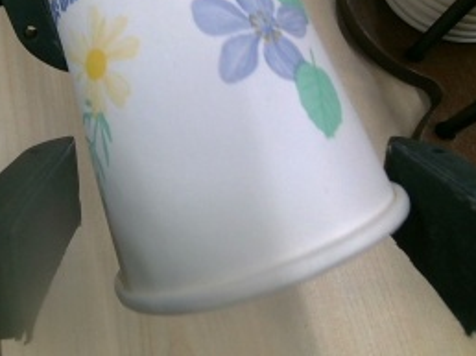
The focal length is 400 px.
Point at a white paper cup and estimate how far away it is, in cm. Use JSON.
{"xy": [249, 194], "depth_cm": 6.0}
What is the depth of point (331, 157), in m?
0.06
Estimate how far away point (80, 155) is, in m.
0.19
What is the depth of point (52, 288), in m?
0.17
